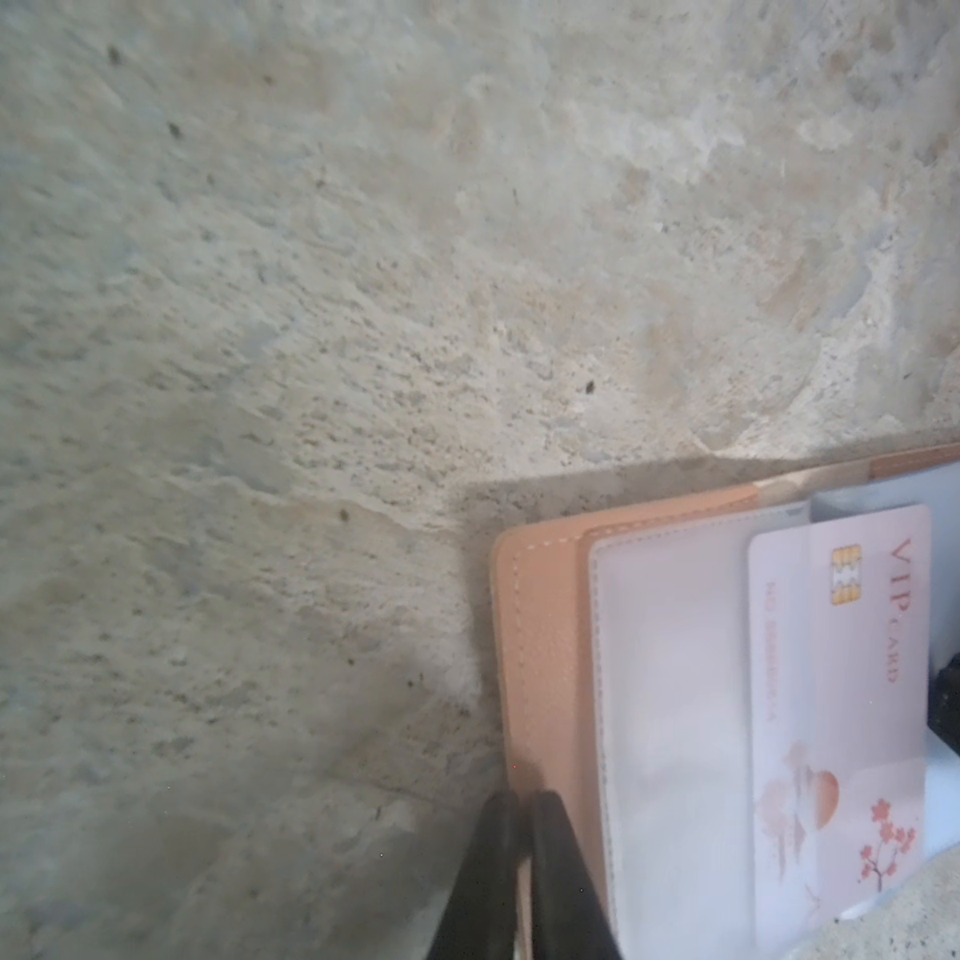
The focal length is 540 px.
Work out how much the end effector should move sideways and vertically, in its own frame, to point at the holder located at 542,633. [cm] right: 0.5 cm and up: 2.6 cm
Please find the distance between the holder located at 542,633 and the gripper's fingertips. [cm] 3.0 cm
